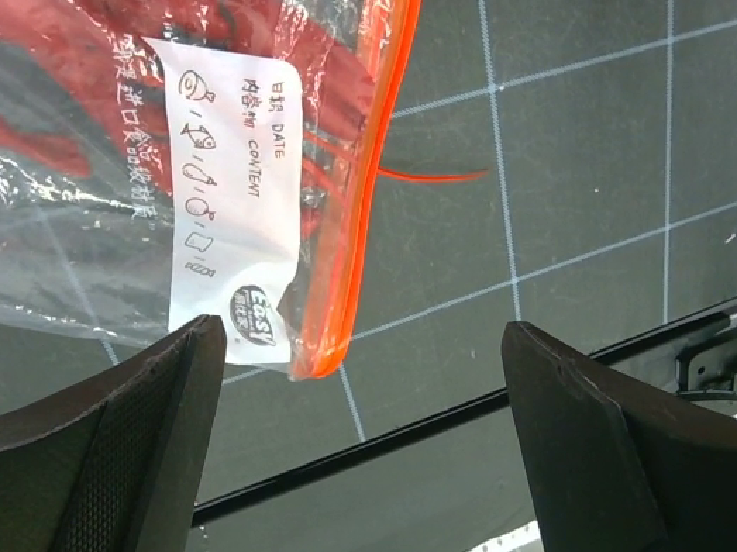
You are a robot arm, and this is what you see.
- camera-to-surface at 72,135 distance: 21.6 cm
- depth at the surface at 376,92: 20.6 cm
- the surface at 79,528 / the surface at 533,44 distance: 26.8 cm
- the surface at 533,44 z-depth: 26.5 cm
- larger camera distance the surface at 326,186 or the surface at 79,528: The surface at 326,186
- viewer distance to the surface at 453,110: 26.7 cm
